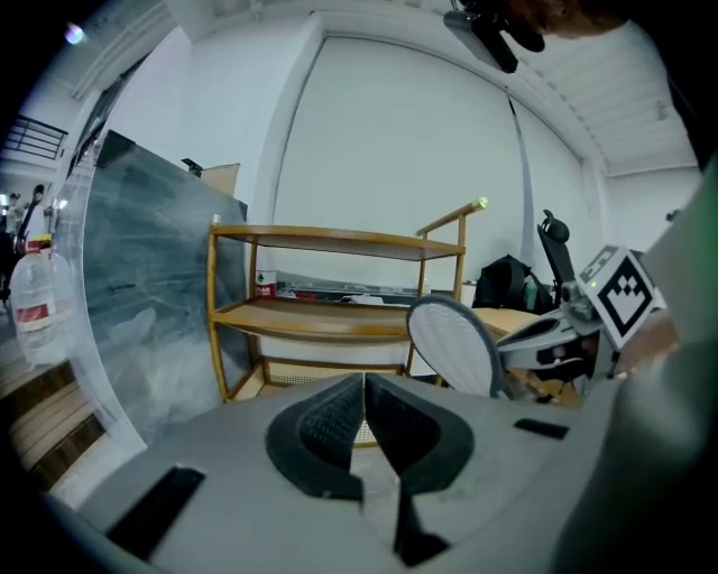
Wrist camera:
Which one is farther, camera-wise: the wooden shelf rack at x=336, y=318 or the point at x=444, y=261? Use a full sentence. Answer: Between the wooden shelf rack at x=336, y=318 and the point at x=444, y=261, the more distant from the lens is the point at x=444, y=261.
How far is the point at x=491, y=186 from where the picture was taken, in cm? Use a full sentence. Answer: The range from the camera to the point at x=491, y=186 is 89.0 centimeters.
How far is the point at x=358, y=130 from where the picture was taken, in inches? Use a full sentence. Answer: The camera sees the point at x=358, y=130 at a depth of 28.7 inches.
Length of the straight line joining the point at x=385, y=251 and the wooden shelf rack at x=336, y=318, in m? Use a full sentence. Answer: The distance of the point at x=385, y=251 from the wooden shelf rack at x=336, y=318 is about 0.253 meters.
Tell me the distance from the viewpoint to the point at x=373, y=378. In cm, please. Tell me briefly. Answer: The point at x=373, y=378 is at a depth of 9.7 centimeters.
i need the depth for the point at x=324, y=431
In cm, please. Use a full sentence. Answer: In camera coordinates, the point at x=324, y=431 has a depth of 6.6 centimeters.
